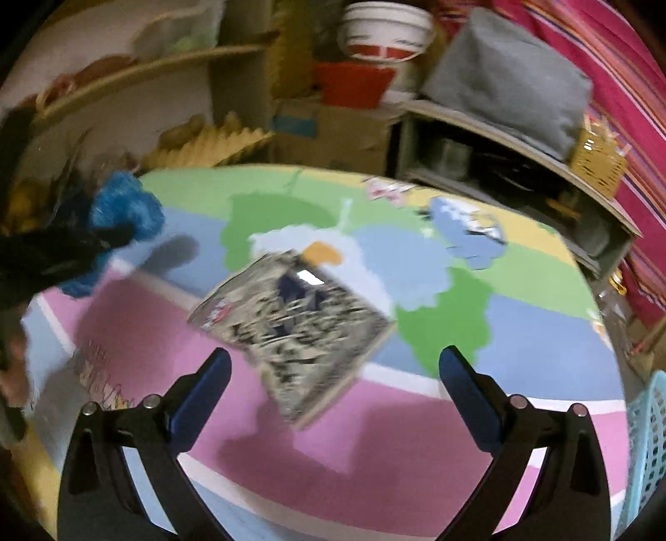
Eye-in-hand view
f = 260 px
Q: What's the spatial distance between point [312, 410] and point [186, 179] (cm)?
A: approx 35.7 cm
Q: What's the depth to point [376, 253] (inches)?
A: 9.0 in.
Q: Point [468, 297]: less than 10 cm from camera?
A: no
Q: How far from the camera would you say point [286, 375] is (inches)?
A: Depth: 5.1 in.
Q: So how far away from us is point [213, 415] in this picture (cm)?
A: It's about 12.5 cm away.
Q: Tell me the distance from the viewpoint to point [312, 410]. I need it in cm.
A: I'd estimate 12.3 cm.
